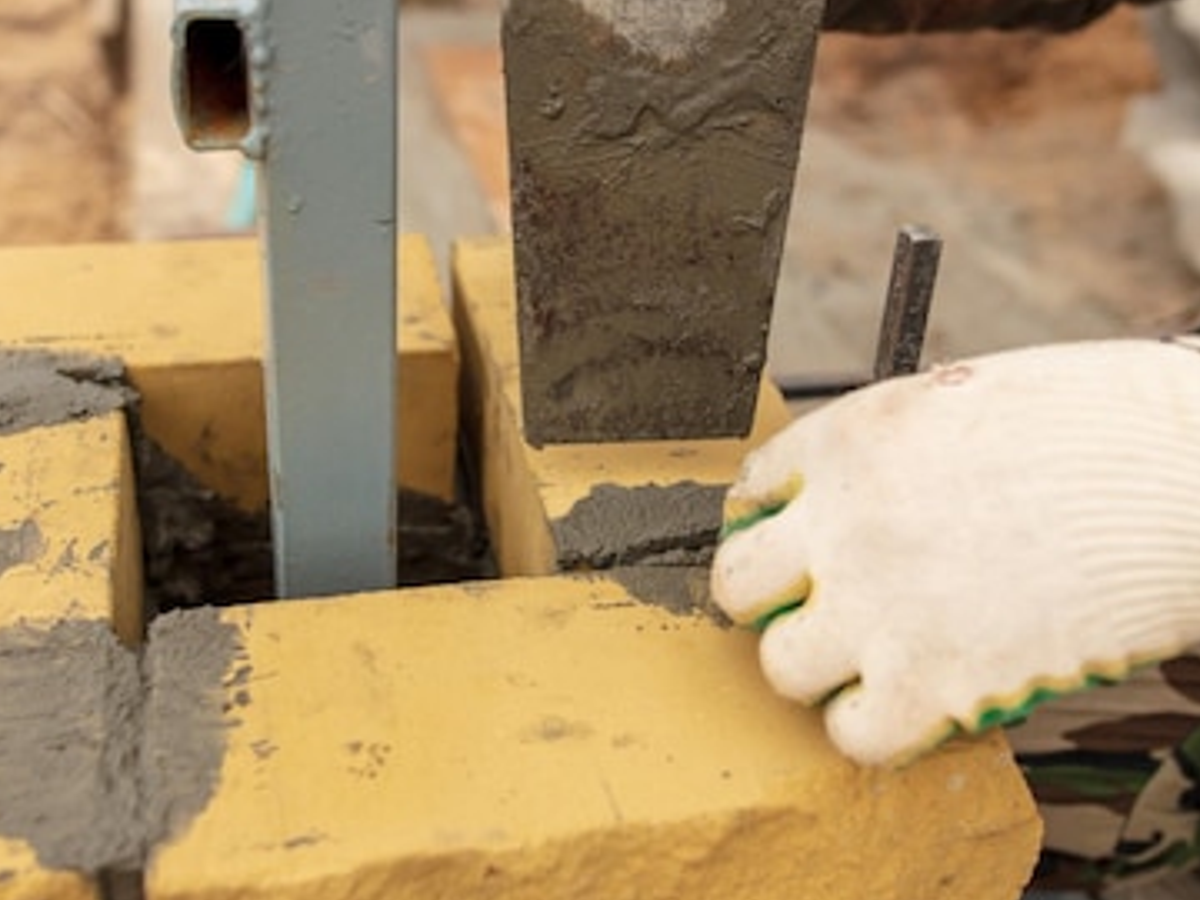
The camera is separated from the white knit glove near column 995, row 538 by 0.499m.
The segment joining the trowel near column 651, row 78 and the white knit glove near column 995, row 538 has a length of 0.159m.
The trowel appears at a camera distance of 0.556m.
From the look of it, the yellow brick near column 545, row 841 is 0.488m from the camera.
The real-world distance between the yellow brick near column 545, row 841 and pixel column 961, row 468 is approximately 0.140m.
The straight-line distance between pixel column 535, row 611 and pixel column 661, row 1 is 0.172m.
Pixel column 961, row 468 sits 0.506m from the camera.
